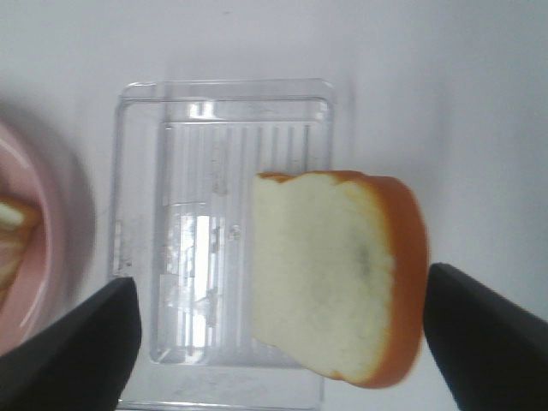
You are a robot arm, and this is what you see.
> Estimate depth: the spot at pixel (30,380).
Approx. 7.1 cm.
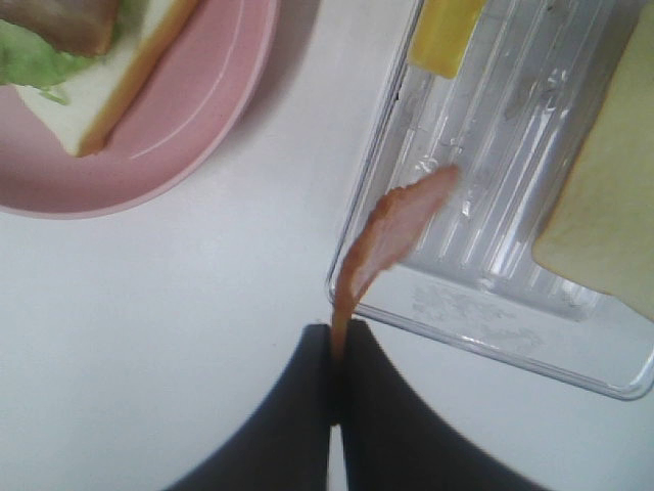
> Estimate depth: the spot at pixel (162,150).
Approx. 22.9 cm.
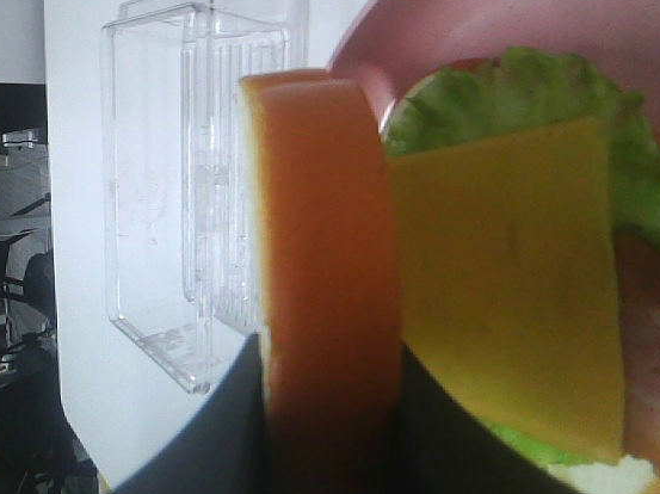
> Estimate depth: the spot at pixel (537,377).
Approx. 15.7 cm.
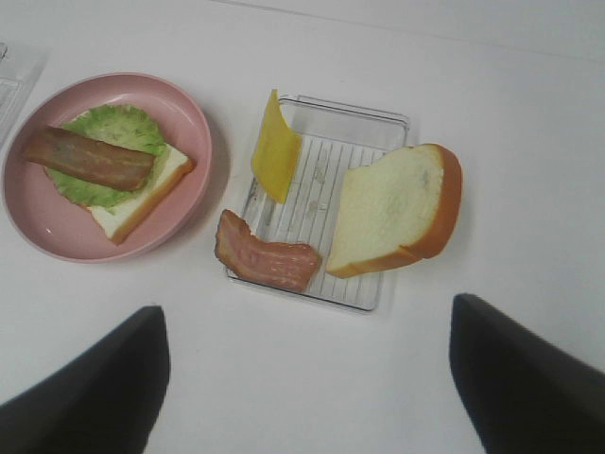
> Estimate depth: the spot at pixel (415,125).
Approx. 50.3 cm.
